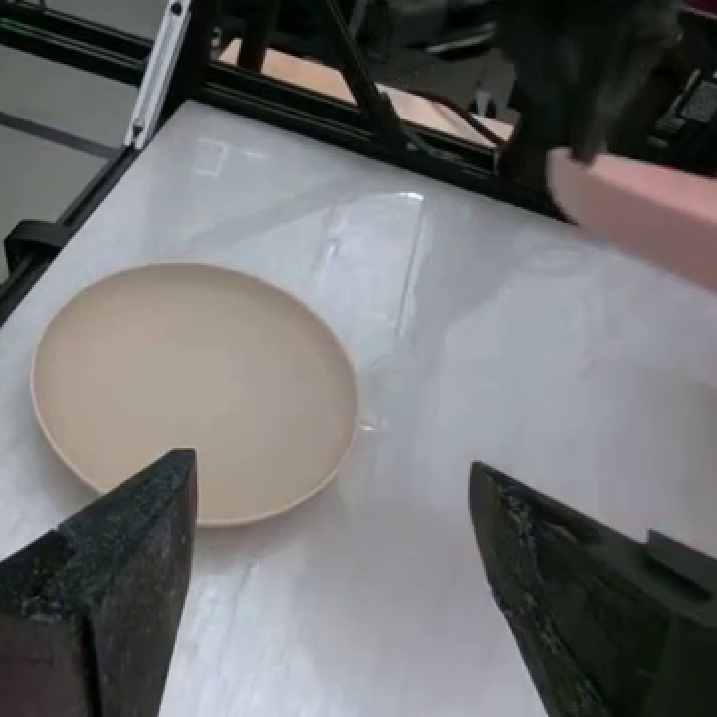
Q1. How far do the fingertips need to slide left or right to match up with the beige plate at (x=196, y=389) in inches? Just the number. Count right as positive.
A1. -2.1

Q2. Along the approach vector, what's the offset from the TCP to the beige plate in inches? Just the number.
A2. 10.9

